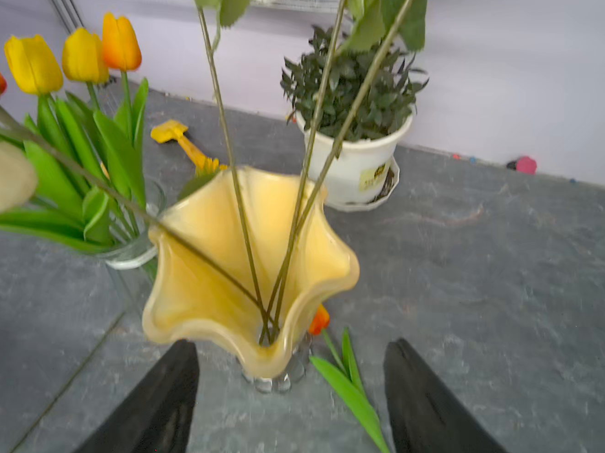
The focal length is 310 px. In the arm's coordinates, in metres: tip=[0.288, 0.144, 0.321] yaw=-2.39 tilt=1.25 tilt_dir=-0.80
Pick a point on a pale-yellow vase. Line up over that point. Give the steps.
Pale-yellow vase: pixel (274, 215)
Going straight down, the gripper lands: below the picture
Error right in the picture ≈ -0.017 m
Error up in the picture ≈ 0.139 m
Picture right, in the arm's axes = (cos(yaw), sin(yaw)) = (cos(-2.39), sin(-2.39)) = (-0.731, -0.683)
Picture up, in the arm's axes = (-sin(yaw), cos(yaw)) = (0.683, -0.731)
Move = error right × picture right + error up × picture up = -0.017 × (-0.731, -0.683) + 0.139 × (0.683, -0.731) = (0.107, -0.090) m
Goal = tip + move = (0.288, 0.144) + (0.107, -0.090) = (0.395, 0.054) m
Distance to move = √(0.107² + (-0.090)²) = 0.140 m
Lined up before moving (within 0.02 m)? 0.140 ≥ 0.02, so no
